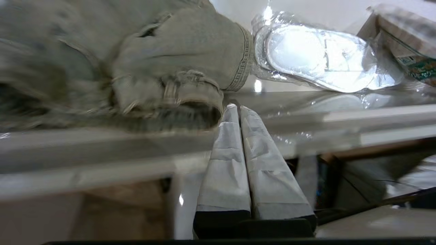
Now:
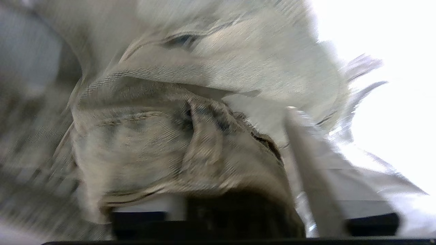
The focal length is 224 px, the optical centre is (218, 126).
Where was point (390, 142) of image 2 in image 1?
[301, 68]
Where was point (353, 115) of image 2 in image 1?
[268, 56]
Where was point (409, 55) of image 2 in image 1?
[288, 11]
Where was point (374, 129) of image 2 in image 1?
[286, 62]
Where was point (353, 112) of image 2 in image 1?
[267, 54]
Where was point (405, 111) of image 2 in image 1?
[298, 44]
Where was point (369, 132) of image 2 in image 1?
[284, 65]
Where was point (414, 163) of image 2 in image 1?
[325, 79]
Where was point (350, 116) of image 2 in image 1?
[267, 57]
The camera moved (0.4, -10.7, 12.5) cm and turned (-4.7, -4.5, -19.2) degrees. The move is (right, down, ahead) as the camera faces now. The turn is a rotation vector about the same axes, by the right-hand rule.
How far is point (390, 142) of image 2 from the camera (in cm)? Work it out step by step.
In image 1: (301, 68)
Lens distortion: small
Corrected for the turn = (301, 68) rotated by (4.7, 4.5, 19.2) degrees = (342, 81)
Disparity in y = 81 − 142 = -61 px
Pixels from centre = 81 − 126 = -45 px
Depth = (focal length × move down − pixels from centre × move ahead) ÷ disparity = (224 × (-10.7) − (-45) × 12.5) ÷ (-61) = (-2396.8 − (-562.5)) ÷ (-61) = -1834.3 ÷ (-61) = 30.1 cm
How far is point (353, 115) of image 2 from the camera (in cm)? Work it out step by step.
In image 1: (268, 56)
Lens distortion: small
Corrected for the turn = (268, 56) rotated by (4.7, 4.5, 19.2) degrees = (313, 58)
Disparity in y = 58 − 115 = -57 px
Pixels from centre = 58 − 126 = -68 px
Depth = (focal length × move down − pixels from centre × move ahead) ÷ disparity = (224 × (-10.7) − (-68) × 12.5) ÷ (-57) = (-2396.8 − (-850)) ÷ (-57) = -1546.8 ÷ (-57) = 27.1 cm
